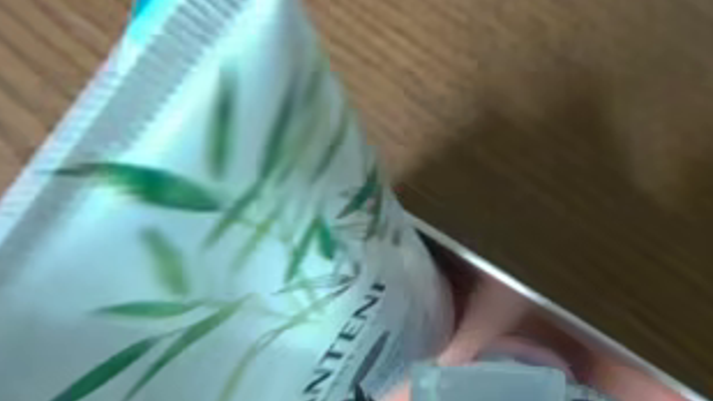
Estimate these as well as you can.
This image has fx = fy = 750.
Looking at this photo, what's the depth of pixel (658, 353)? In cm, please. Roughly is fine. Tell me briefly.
Relative to the camera, pixel (658, 353) sits at a depth of 24 centimetres.
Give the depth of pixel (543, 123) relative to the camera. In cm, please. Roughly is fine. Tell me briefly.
Seen from the camera, pixel (543, 123) lies at a depth of 26 centimetres.
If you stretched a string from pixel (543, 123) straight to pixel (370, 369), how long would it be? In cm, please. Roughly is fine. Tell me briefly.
From pixel (543, 123) to pixel (370, 369) it is 15 centimetres.
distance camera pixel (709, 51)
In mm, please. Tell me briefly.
Seen from the camera, pixel (709, 51) lies at a depth of 256 millimetres.
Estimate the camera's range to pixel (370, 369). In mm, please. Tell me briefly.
Measured from the camera, pixel (370, 369) is 138 millimetres away.
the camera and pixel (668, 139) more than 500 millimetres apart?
no
